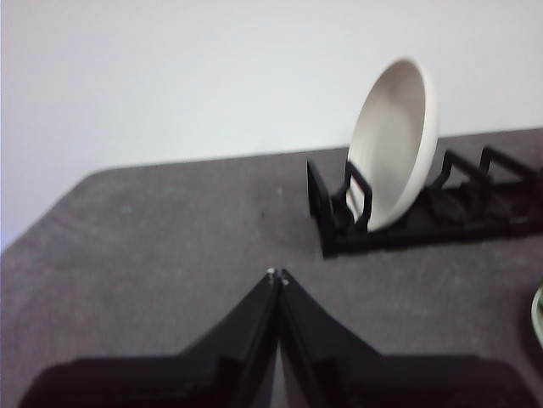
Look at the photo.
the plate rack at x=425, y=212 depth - 0.501 m.
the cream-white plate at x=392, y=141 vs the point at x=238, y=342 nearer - The point at x=238, y=342.
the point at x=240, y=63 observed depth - 0.715 m.
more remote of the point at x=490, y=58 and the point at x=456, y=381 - The point at x=490, y=58.
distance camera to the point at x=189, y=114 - 0.745 m.
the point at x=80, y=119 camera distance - 0.734 m.
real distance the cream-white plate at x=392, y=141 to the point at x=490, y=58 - 0.451 m.
